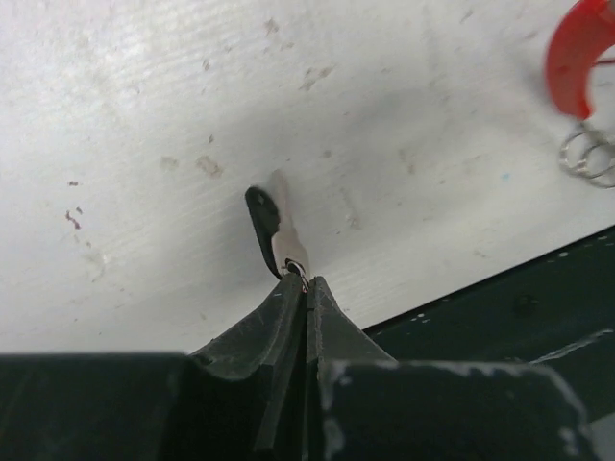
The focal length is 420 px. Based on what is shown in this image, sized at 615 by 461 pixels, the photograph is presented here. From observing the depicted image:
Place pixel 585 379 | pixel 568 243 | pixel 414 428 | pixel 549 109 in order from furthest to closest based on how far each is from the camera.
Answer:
pixel 585 379
pixel 568 243
pixel 549 109
pixel 414 428

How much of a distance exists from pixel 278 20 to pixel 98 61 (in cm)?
7.2

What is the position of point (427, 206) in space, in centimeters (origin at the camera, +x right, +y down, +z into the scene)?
(5.9, -1.2, 20.4)

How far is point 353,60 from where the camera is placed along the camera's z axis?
17.7 cm

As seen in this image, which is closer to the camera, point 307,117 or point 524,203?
point 307,117

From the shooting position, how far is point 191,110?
0.174 m

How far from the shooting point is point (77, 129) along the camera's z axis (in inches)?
6.71

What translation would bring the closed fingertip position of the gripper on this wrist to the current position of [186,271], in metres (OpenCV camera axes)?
(-0.056, 0.000, 0.047)

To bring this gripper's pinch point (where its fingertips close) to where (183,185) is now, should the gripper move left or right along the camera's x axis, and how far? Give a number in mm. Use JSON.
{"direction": "left", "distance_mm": 54}

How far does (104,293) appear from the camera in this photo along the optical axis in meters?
0.193

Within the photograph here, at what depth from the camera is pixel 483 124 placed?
0.195 m

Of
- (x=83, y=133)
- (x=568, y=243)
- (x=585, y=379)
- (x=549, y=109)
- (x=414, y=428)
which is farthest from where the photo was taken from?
(x=585, y=379)

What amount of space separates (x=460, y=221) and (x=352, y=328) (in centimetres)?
13.7

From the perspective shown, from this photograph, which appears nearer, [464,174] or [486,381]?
[486,381]

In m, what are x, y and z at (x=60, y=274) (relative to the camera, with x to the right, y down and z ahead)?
(-0.110, 0.020, 0.188)

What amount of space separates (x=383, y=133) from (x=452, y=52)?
4.6cm

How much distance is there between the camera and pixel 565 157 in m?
0.206

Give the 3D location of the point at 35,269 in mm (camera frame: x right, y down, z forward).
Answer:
(-120, 17, 186)

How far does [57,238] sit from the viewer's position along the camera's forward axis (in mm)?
183

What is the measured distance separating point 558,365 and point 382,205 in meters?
0.159

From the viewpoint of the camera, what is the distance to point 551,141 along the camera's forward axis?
0.664ft

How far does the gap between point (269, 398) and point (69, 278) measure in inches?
6.23

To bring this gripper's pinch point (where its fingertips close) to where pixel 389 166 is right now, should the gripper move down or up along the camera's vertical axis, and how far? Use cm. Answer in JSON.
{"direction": "up", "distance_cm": 4.9}

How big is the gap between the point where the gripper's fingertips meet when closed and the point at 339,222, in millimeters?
57

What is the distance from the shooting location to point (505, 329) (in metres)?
0.235

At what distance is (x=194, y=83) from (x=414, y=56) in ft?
0.310

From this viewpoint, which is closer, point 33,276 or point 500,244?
point 33,276
